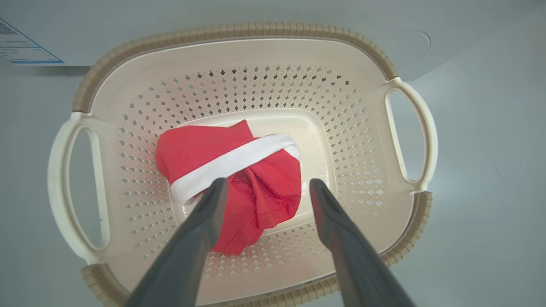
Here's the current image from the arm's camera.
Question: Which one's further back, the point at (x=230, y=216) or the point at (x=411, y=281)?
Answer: point at (x=411, y=281)

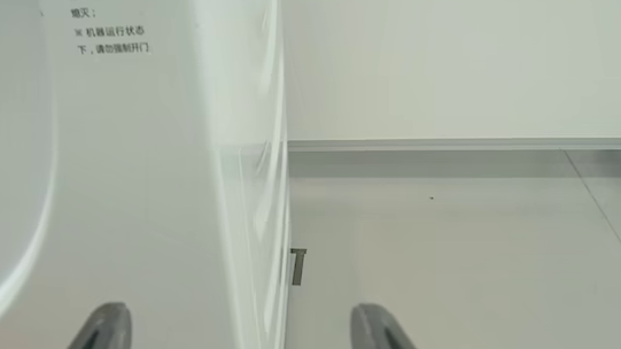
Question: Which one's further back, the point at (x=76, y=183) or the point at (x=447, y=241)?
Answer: point at (x=447, y=241)

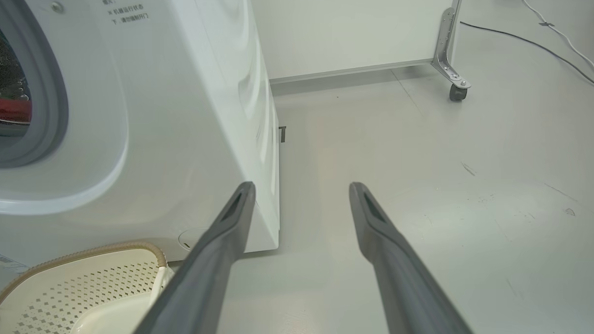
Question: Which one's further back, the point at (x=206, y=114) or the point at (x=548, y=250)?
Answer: point at (x=548, y=250)

